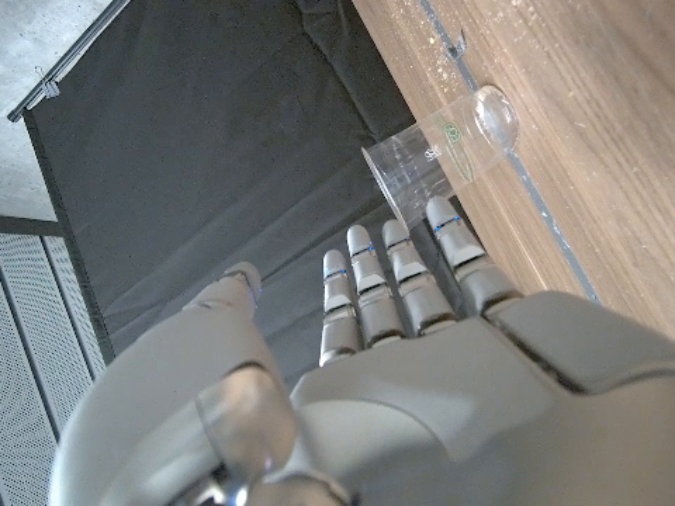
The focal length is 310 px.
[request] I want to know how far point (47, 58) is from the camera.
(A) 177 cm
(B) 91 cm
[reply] B
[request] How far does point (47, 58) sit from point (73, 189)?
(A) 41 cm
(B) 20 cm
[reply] A
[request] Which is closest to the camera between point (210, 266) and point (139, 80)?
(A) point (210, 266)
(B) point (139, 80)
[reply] A
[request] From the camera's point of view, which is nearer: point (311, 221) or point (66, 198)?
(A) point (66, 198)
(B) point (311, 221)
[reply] B
